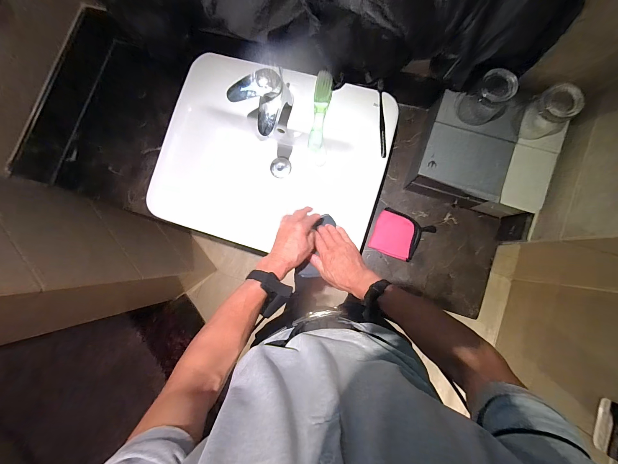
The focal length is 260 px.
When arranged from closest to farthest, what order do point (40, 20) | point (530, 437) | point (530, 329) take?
1. point (530, 437)
2. point (40, 20)
3. point (530, 329)

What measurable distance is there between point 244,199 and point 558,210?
0.689 m

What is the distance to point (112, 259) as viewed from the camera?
0.817 metres

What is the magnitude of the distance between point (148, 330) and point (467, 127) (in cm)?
149.2

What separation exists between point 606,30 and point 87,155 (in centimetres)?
119.2

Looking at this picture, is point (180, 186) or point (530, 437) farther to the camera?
point (180, 186)

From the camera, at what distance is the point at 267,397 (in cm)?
25.9

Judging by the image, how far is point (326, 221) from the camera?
624 mm

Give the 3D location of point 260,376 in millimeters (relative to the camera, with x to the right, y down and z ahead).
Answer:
(-54, 161, 293)

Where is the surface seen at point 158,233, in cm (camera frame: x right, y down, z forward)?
(-63.1, 0.7, 110.1)

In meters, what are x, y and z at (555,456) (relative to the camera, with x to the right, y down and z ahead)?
(0.193, 0.175, 0.205)

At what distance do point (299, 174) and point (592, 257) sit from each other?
1.012 metres

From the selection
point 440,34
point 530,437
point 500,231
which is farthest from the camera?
point 500,231

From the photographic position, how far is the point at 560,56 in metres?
0.489

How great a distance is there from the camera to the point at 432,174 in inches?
21.23

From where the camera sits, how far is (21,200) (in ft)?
2.150

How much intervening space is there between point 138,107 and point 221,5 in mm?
417

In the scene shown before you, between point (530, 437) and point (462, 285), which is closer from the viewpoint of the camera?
point (530, 437)

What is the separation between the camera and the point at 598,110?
45.3cm

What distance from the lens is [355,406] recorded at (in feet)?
0.784

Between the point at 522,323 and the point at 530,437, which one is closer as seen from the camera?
the point at 530,437

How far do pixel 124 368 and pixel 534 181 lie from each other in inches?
67.25

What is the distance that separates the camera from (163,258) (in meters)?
1.161
